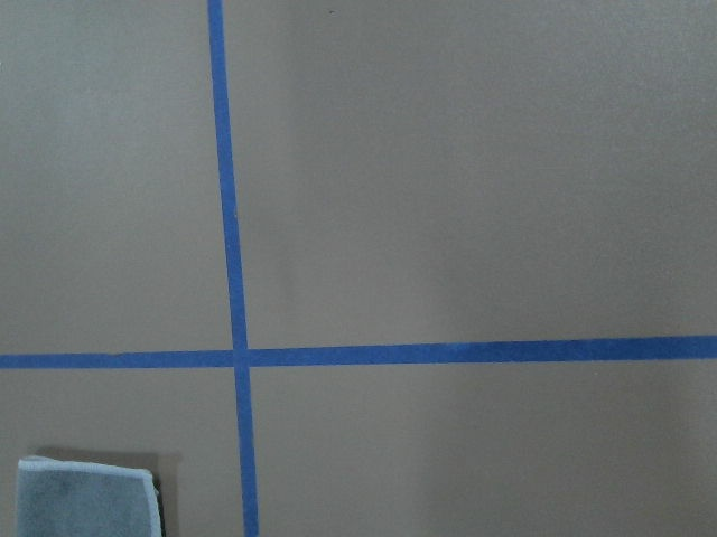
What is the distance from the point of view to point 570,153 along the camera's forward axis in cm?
24.6

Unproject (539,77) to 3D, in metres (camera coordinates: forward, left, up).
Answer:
(0.251, -0.088, 0.092)

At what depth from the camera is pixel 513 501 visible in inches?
9.96

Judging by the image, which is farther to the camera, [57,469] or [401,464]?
[57,469]

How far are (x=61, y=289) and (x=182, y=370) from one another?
0.373ft

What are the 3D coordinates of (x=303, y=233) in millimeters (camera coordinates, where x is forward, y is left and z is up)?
(292, 32, 19)

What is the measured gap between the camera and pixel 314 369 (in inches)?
11.35

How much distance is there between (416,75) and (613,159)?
0.350ft

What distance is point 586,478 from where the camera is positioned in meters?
0.24

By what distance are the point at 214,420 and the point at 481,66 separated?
0.25 meters

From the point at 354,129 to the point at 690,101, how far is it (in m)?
0.16

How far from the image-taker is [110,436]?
0.34 meters

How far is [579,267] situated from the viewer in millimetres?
244

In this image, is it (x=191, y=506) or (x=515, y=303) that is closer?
(x=515, y=303)

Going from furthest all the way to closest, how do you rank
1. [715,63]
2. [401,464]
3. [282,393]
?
[282,393]
[401,464]
[715,63]

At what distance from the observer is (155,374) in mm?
325

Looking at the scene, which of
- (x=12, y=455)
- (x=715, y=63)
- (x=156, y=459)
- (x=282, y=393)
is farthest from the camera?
(x=12, y=455)

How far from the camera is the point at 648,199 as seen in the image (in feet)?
0.77

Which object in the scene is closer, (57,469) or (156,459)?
(156,459)

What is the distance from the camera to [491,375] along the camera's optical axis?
25.7 centimetres

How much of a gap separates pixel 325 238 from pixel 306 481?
13.6 cm

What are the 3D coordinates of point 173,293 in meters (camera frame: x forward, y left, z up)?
(0.322, 0.116, -0.017)

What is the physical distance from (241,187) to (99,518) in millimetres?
234
